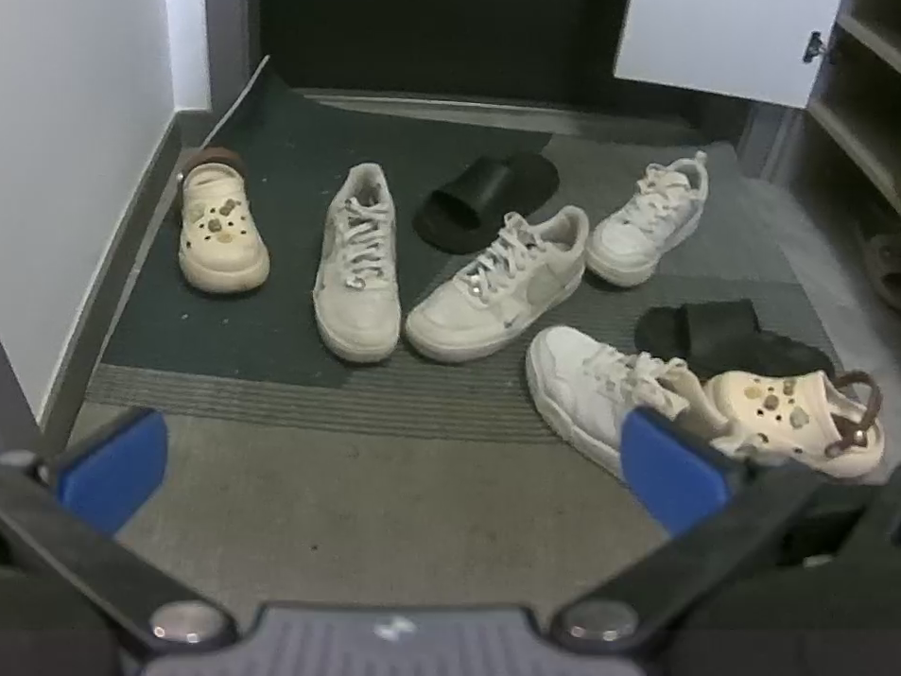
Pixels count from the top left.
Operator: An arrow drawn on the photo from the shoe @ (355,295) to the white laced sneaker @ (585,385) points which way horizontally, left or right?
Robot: Right
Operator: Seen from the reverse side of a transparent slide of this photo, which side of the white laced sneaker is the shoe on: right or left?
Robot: Right
